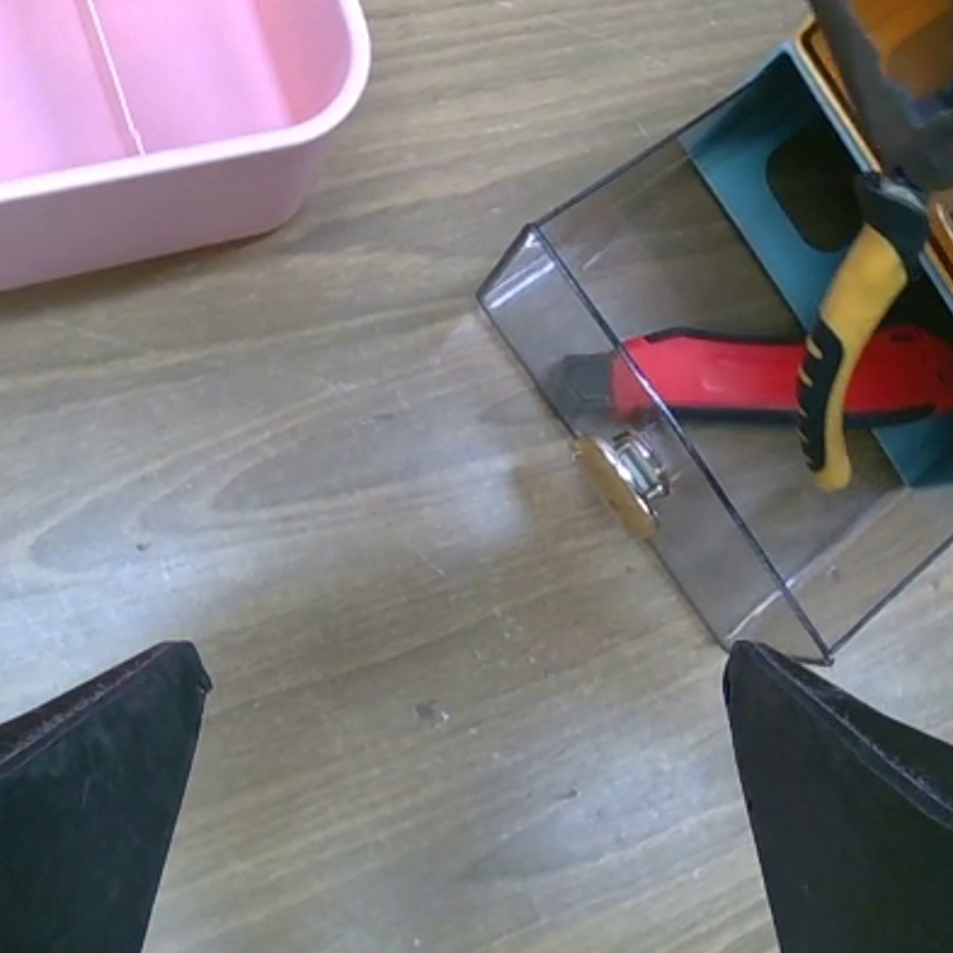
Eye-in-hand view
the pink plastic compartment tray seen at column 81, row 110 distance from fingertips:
10.1 inches.
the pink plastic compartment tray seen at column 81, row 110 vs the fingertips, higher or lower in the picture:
Higher.
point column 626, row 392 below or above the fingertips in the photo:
Above.
